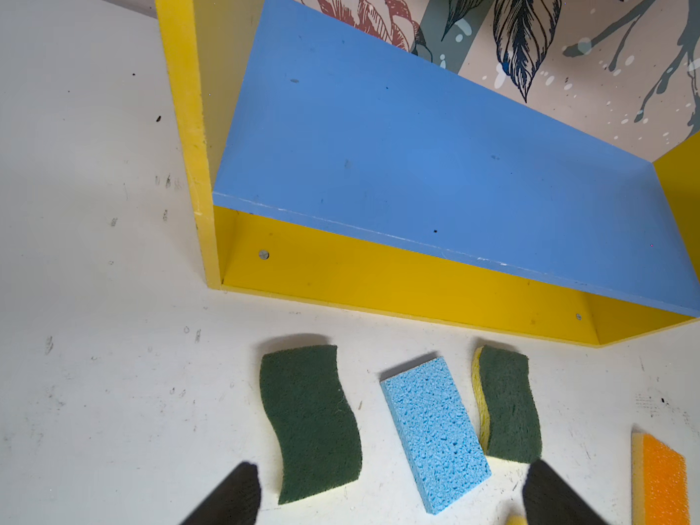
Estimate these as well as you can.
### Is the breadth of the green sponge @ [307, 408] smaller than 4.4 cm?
no

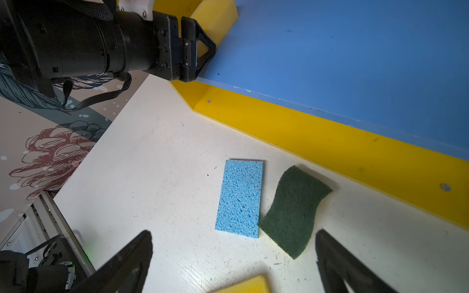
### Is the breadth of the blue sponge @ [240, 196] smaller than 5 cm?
no

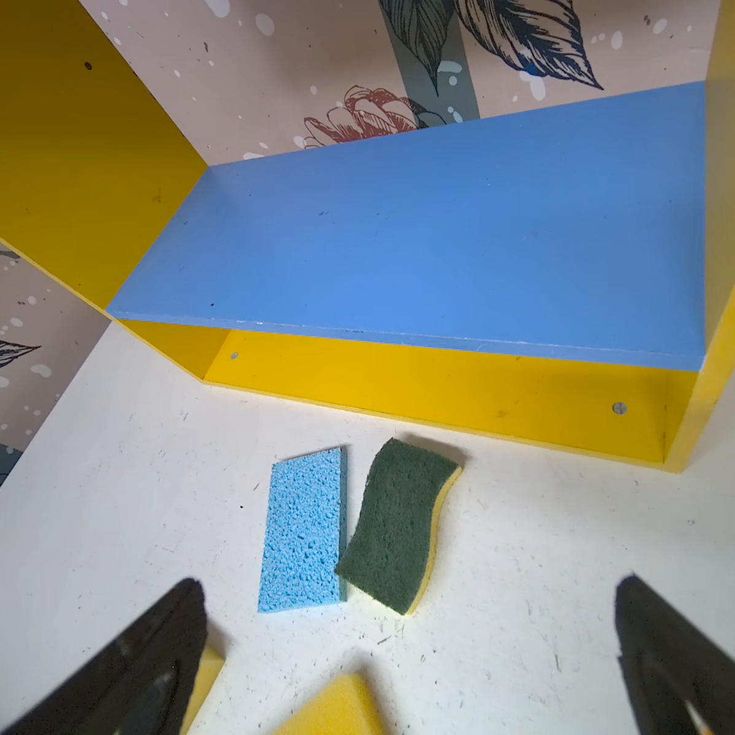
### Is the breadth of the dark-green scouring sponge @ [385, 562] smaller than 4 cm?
no

